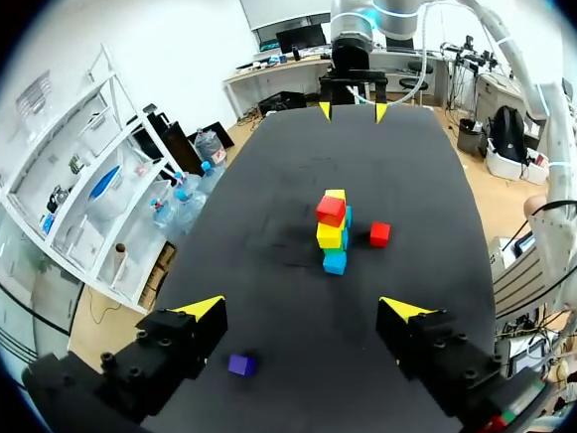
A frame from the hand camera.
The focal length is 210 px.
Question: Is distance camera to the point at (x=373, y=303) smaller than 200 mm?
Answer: no

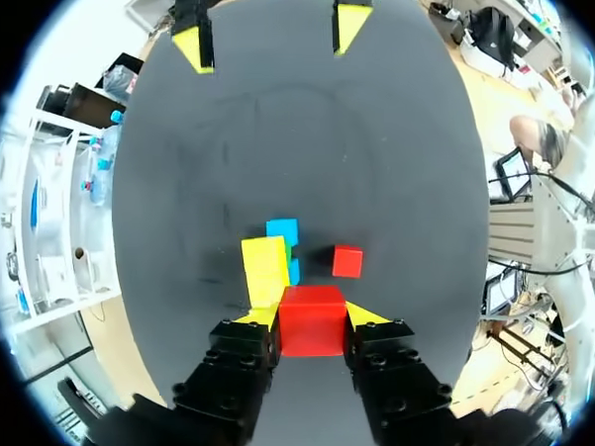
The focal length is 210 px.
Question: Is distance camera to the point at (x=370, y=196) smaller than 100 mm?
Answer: no

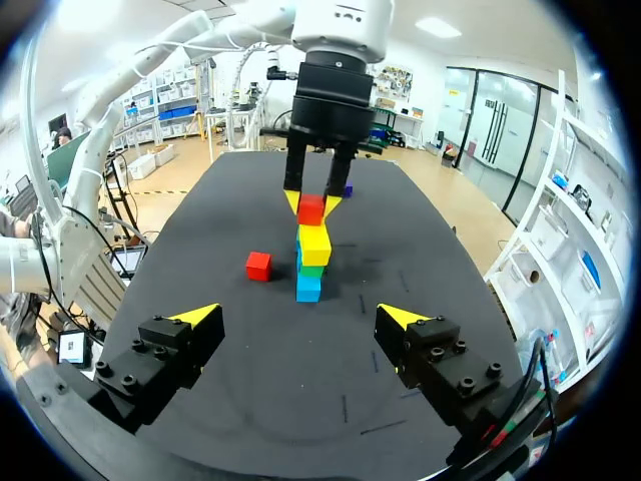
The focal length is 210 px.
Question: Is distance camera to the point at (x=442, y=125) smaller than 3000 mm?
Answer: no

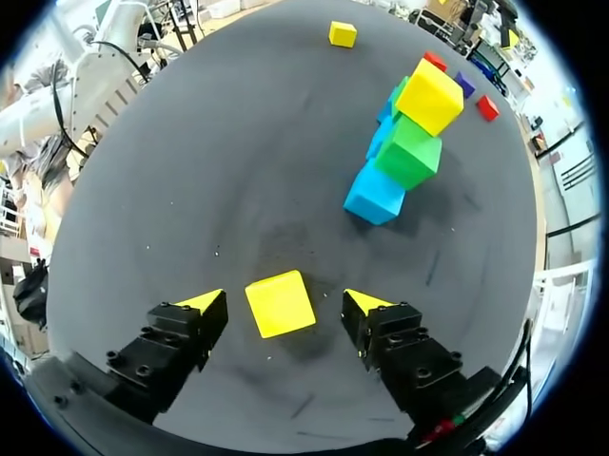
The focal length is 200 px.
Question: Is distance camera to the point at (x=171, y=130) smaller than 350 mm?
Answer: yes

